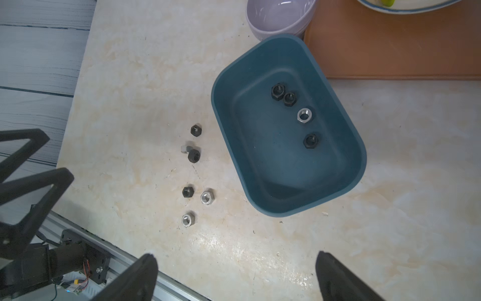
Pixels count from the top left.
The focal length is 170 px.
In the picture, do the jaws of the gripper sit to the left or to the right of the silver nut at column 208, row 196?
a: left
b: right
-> b
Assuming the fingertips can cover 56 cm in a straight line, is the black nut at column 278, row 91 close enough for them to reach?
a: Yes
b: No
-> a
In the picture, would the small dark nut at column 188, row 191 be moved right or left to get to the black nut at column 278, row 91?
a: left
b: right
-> b
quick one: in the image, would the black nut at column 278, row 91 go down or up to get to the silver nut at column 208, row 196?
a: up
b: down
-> b
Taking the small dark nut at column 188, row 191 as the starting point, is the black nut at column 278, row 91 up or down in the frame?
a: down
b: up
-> b
